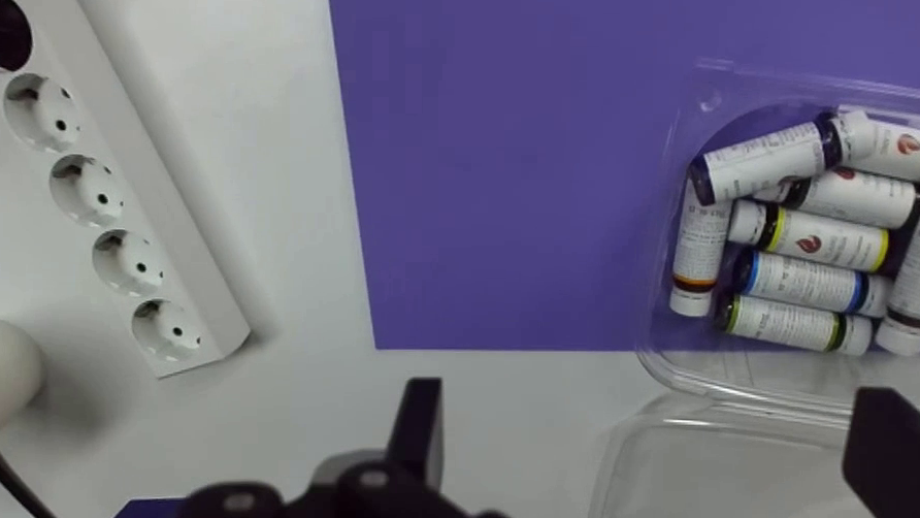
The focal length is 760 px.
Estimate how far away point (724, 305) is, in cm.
39.9
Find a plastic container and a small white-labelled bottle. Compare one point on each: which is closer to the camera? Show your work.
Plastic container: pixel (722, 493), depth: about 47.0 cm
Small white-labelled bottle: pixel (795, 326), depth: about 39.3 cm
Comparison: 39.3 < 47.0
Answer: small white-labelled bottle
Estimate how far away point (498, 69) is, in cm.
37.9
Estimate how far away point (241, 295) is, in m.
0.450
